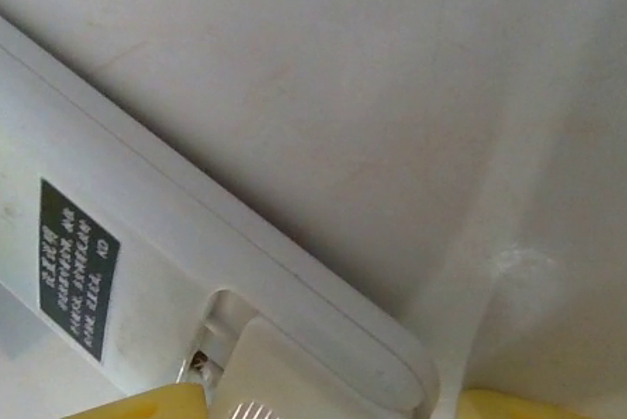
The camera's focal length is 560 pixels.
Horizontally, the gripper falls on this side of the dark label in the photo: right
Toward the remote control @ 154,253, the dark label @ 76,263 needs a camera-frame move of 1.6 cm to the right, 0.2 cm up and 1.1 cm back.
